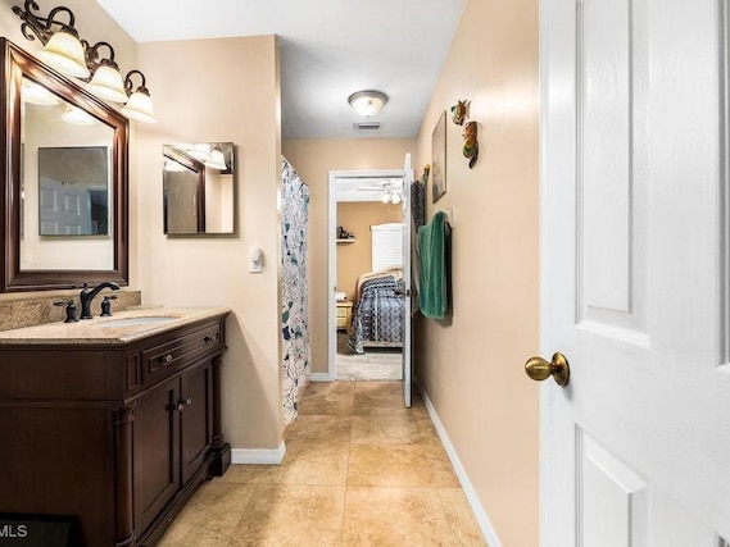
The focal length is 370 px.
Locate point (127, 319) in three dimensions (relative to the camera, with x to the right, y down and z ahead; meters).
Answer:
(-1.12, 0.22, 1.68)

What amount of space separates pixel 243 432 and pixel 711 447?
2132 millimetres

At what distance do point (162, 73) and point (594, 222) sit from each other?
240cm

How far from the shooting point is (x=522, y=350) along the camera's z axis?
1230mm

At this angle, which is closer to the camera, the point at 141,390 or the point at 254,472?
the point at 141,390

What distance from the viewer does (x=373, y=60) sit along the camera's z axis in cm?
234

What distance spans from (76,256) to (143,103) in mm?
844

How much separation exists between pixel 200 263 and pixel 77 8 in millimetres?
1315

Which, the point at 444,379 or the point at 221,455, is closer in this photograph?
the point at 221,455

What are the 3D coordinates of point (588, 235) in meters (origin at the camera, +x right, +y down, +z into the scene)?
(0.37, -0.06, 0.63)

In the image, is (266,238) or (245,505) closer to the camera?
(245,505)

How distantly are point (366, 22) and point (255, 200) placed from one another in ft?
3.73

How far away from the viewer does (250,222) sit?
6.85ft

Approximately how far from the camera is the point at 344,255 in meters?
6.74

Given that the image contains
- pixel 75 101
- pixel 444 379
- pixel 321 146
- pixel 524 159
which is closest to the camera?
pixel 524 159

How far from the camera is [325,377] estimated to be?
12.1 ft

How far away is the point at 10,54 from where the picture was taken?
1.29 m

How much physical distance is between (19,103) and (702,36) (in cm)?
196

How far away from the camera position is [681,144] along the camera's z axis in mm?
444

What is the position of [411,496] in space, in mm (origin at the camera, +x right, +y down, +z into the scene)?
(221, 1092, 1802)

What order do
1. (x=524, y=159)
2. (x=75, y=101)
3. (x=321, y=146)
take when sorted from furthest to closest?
(x=321, y=146) > (x=75, y=101) > (x=524, y=159)

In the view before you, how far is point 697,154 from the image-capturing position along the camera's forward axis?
42 centimetres

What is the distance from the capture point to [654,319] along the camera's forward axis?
0.49 m
